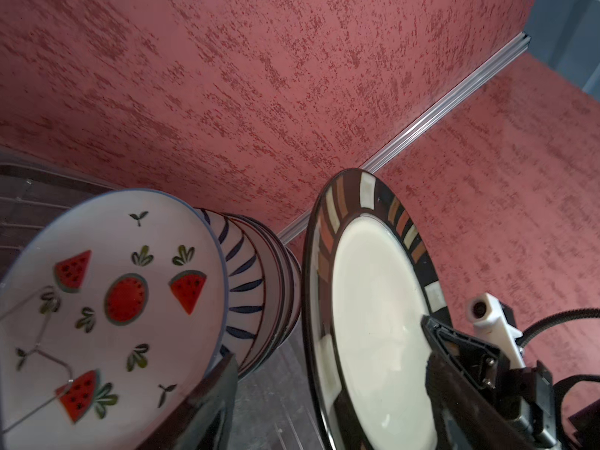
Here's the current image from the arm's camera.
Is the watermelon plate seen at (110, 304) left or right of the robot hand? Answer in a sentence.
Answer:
Relative to the end effector, the watermelon plate seen at (110, 304) falls on the left.
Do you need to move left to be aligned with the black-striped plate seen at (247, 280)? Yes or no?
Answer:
Yes
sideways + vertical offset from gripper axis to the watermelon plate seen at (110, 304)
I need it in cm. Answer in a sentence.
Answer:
Aligning the claw with the watermelon plate seen at (110, 304) in the gripper's frame takes 19.3 centimeters to the left and 7.2 centimeters down.
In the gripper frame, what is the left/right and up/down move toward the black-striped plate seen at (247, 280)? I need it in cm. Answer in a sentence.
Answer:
In the gripper's frame, pointing the fingers straight at the black-striped plate seen at (247, 280) calls for a shift of 9.0 centimeters to the left and 9.1 centimeters down.
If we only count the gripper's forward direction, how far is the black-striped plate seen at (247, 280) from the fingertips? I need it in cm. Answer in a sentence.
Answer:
Along where the gripper points, the separation between its tips and the black-striped plate seen at (247, 280) is 16.6 centimeters.
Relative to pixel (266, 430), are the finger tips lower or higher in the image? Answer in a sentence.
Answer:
The finger tips are higher in the image.
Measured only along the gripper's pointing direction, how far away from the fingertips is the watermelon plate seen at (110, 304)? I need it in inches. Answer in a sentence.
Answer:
The axial distance from the jaws to the watermelon plate seen at (110, 304) is 4.4 inches.
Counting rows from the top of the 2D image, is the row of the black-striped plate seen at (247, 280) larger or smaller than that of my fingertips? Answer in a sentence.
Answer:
The row number is smaller for the black-striped plate seen at (247, 280).
